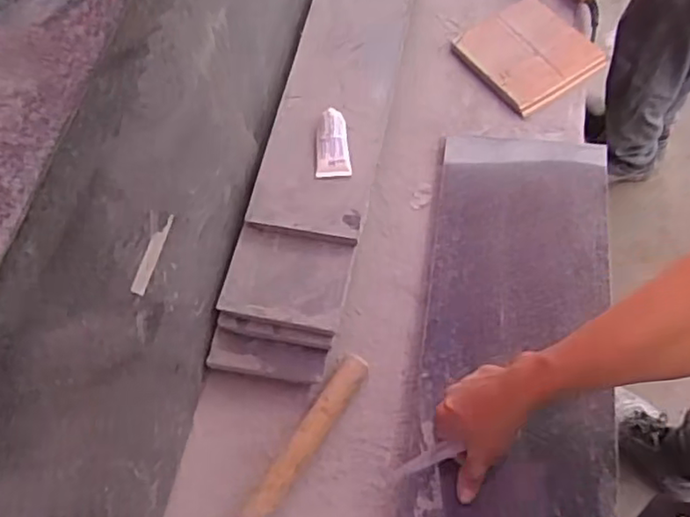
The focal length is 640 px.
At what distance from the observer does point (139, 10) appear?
0.536 m

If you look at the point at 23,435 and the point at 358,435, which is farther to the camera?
the point at 358,435

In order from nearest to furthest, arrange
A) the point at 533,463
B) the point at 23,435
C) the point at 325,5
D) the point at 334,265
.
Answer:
1. the point at 23,435
2. the point at 533,463
3. the point at 334,265
4. the point at 325,5

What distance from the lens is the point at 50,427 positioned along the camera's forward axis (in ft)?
1.613

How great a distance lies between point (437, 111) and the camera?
0.995 meters

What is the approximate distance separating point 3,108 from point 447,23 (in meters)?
0.800

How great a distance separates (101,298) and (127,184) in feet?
0.326

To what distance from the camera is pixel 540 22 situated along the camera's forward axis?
40.68 inches

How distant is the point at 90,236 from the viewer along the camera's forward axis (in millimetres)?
501

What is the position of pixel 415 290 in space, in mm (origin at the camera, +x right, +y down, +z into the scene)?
(92, 41, 836)

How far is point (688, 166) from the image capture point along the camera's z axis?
1.803 m

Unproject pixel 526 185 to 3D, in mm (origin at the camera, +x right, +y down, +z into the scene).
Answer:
(252, -101, 887)

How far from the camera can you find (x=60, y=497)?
516mm

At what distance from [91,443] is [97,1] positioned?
36.8 centimetres

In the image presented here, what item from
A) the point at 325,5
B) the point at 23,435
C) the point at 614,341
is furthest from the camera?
the point at 325,5

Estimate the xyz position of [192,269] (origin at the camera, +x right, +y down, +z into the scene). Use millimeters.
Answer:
(-171, 13, 719)

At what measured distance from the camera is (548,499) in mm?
689

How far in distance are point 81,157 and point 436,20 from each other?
2.519ft

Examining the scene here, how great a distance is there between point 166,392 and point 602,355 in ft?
1.428

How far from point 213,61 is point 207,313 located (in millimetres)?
292

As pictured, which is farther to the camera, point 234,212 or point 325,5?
point 325,5

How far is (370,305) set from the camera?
2.772 ft

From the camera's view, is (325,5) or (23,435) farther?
(325,5)
